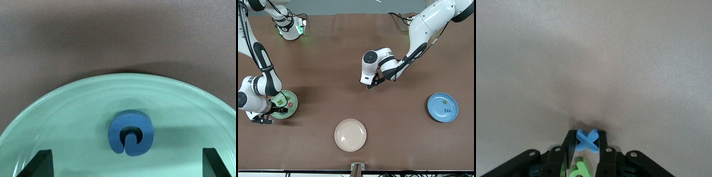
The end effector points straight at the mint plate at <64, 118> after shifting 4.4 centimetres to the left and 1.8 centimetres up.
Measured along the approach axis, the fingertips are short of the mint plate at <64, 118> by 1.3 centimetres.
